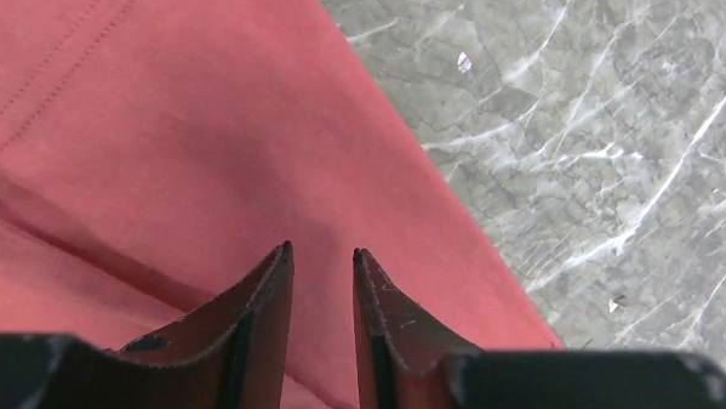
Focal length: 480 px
### Forward gap along the approach axis between gripper tips and the red cloth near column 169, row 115, in centimetres? A rough figure will do.
about 3 centimetres

### How far left or right of the fingertips is the red cloth, in centimetres? A rough figure will do.
left: 5 centimetres

